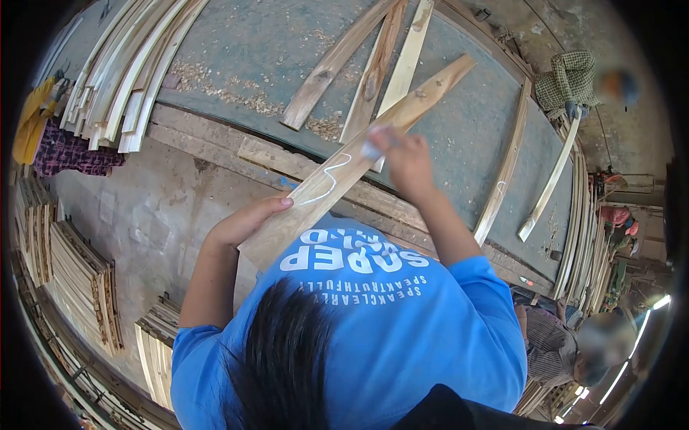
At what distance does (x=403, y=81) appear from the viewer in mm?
531

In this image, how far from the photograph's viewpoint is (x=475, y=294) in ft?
0.936

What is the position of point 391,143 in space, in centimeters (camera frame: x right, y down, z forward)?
(7.7, -11.5, 33.6)

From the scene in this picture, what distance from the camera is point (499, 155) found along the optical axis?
25.77 inches

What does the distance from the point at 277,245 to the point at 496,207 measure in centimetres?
67.2

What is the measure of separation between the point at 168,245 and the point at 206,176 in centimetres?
55.1

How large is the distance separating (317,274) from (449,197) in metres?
0.534

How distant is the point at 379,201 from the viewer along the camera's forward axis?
1.826ft

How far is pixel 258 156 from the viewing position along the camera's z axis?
0.493 metres

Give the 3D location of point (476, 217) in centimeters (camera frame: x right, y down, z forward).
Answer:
(44.1, 0.9, 63.7)

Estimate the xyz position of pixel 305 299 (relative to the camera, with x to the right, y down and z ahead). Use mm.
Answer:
(-34, 76, 185)

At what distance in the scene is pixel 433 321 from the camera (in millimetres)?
188

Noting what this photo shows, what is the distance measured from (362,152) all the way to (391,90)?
310 millimetres

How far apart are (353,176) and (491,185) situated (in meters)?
0.592

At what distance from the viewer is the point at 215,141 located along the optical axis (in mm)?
481

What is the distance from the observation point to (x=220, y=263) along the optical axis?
27.2cm

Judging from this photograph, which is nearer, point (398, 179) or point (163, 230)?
point (398, 179)

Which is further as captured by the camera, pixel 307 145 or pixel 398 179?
pixel 307 145

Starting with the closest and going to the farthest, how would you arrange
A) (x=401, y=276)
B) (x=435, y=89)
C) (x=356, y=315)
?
(x=356, y=315), (x=401, y=276), (x=435, y=89)

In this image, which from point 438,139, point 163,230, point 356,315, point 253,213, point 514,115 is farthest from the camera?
point 163,230

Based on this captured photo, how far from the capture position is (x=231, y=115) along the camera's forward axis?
18.29 inches

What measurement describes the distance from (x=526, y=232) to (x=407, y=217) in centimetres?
59.2
